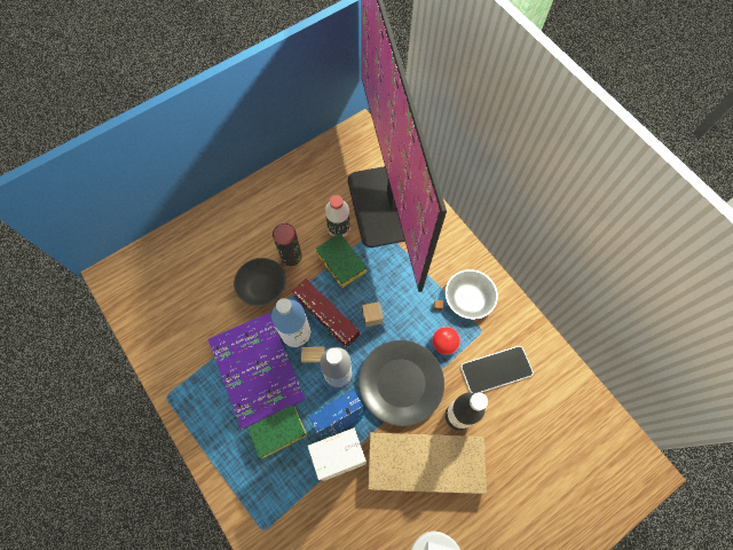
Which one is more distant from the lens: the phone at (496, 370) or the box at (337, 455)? the phone
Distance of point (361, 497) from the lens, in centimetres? ~111.7 centimeters
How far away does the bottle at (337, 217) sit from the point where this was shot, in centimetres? ~124.2 centimeters
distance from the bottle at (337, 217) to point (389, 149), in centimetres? ~20.7 centimeters
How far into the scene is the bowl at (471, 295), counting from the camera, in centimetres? ~127.6 centimeters
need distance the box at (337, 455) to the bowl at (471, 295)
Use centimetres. ~51.2 centimeters
